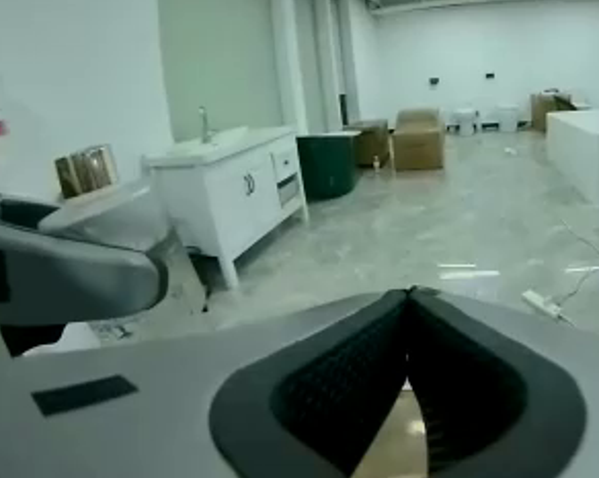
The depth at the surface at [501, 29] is 3.28 m.
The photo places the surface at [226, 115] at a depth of 2.58 m.
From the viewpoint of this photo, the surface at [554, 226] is 1.61 m away.
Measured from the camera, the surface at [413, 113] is 3.47 m away.
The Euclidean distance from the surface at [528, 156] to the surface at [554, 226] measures 1.86 m.
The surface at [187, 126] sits 2.26 m from the camera.
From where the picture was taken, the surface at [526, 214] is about 1.85 m away.
